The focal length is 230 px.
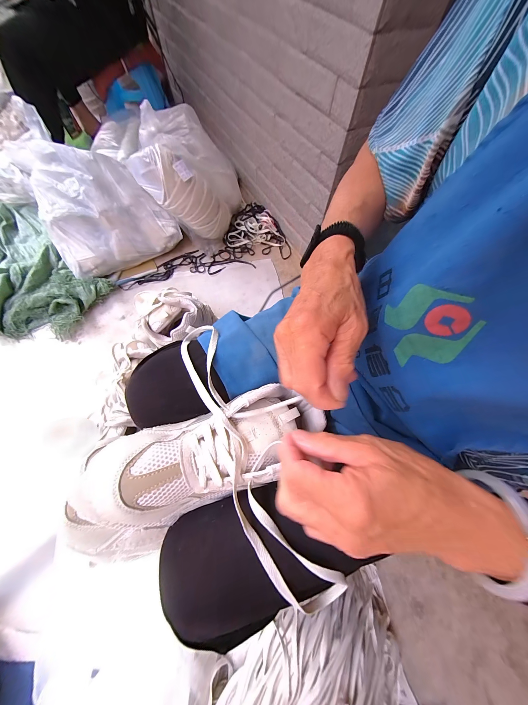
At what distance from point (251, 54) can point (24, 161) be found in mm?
1107

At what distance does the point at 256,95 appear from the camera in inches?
29.51

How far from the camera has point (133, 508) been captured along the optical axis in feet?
0.62

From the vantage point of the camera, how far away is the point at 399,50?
16.83 inches

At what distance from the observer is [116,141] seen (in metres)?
0.97

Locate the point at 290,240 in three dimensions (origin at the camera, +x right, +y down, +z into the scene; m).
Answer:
(0.111, -0.458, 0.924)

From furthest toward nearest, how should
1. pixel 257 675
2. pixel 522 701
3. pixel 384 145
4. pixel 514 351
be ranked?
pixel 522 701 → pixel 257 675 → pixel 384 145 → pixel 514 351

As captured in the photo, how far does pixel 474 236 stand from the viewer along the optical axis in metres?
0.14

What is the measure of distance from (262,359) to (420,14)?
0.68 m

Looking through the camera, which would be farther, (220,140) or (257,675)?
(220,140)

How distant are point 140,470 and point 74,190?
39.29 inches

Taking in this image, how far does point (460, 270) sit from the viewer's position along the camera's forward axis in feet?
0.48

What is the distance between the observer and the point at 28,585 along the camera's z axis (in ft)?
1.65

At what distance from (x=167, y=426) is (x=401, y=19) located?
0.76 meters

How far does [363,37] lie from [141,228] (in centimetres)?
77.7

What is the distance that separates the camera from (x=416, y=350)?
0.610 ft

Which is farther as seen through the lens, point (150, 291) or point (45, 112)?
point (45, 112)

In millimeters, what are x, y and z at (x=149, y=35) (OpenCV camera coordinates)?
(-531, -1465, 1041)

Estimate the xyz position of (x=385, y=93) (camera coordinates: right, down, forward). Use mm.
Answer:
(257, -545, 475)

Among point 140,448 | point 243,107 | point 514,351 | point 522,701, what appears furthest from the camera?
point 243,107

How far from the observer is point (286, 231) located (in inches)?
36.29

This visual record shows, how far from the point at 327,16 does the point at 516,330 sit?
0.72 meters

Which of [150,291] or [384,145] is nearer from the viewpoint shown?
[384,145]
